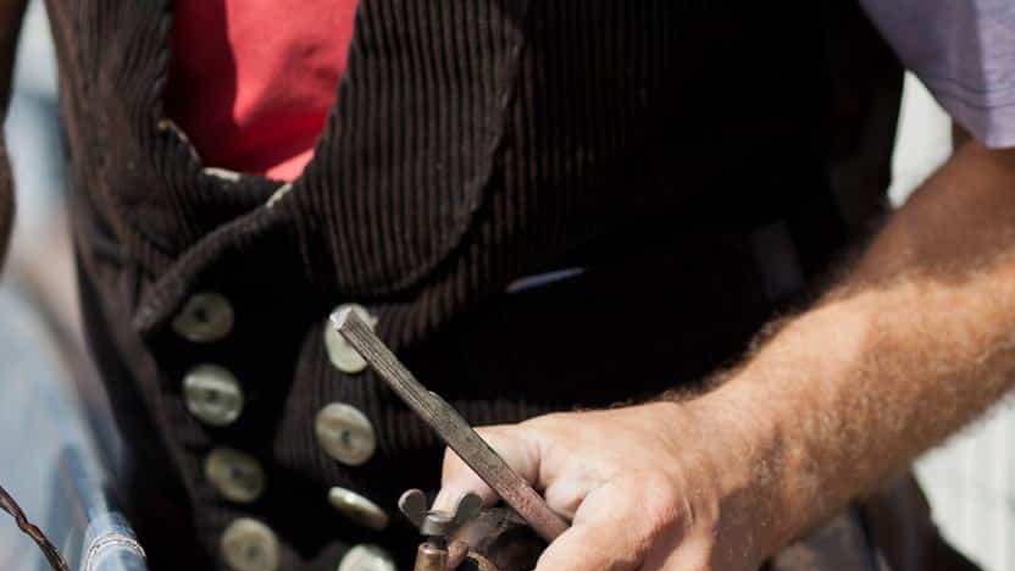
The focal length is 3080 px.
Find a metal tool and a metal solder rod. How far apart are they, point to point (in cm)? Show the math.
Metal tool: pixel (550, 531), depth ≈ 104.3 cm
Metal solder rod: pixel (449, 426), depth ≈ 101.4 cm
Difference in the image plane ≈ 5.1 cm
Depth difference = 104.3 - 101.4 = 2.9 cm
Straight-line distance = √(difference in the image plane² + depth difference²) = √(5.1² + 2.9²) = 5.9 cm
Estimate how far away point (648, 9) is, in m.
1.18
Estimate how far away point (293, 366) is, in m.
1.27
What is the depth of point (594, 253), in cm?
124.4
